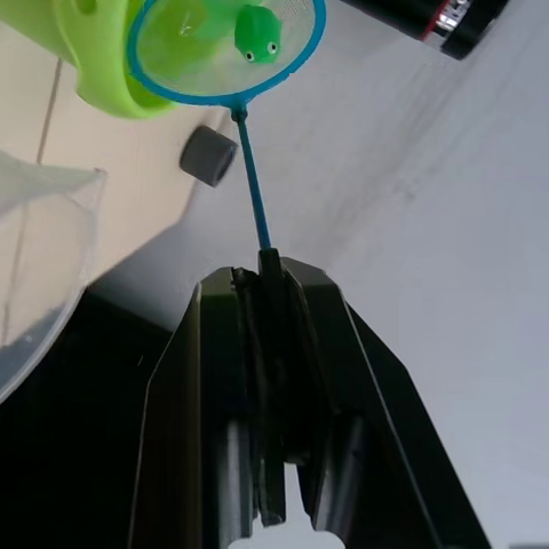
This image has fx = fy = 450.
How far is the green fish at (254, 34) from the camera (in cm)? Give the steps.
True span ≈ 1.6 cm
Opposite edges: (235, 34), (280, 34)
Span in the image = 280 − 235 = 45 px
Depth = focal length × true span / span in the image = 450 × 1.6 / 45 = 16.0 cm
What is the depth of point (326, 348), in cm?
6.4
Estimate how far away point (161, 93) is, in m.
0.154
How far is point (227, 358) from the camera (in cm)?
6.2
